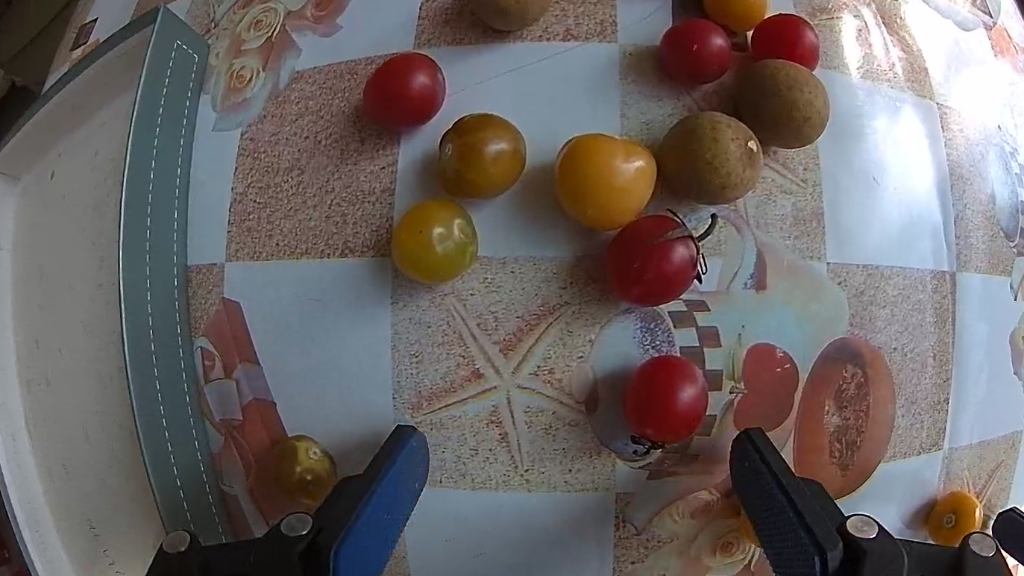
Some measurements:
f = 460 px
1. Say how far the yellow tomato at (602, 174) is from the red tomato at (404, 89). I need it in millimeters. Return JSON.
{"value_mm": 57}
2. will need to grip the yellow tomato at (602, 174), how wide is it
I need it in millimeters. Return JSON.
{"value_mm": 23}
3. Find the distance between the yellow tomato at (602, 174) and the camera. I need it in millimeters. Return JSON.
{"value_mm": 101}
